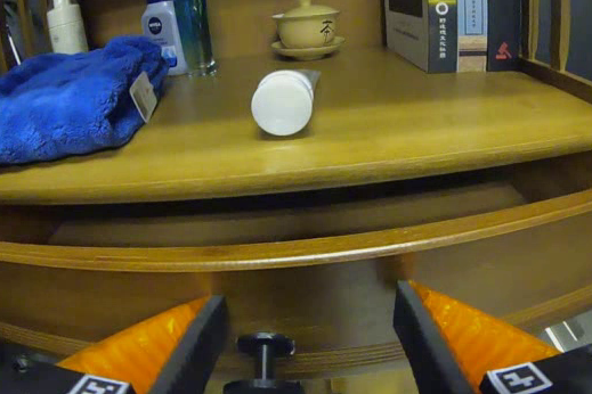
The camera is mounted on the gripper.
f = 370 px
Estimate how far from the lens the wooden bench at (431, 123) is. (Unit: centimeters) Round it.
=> Approximately 24 cm
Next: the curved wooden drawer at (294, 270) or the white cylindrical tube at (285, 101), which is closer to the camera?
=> The curved wooden drawer
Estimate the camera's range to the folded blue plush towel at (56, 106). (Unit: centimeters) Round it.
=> Approximately 22 cm
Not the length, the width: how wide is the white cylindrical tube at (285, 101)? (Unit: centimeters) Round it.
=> Approximately 4 cm
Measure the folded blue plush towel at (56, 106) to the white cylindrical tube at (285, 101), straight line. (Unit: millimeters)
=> Approximately 163 mm
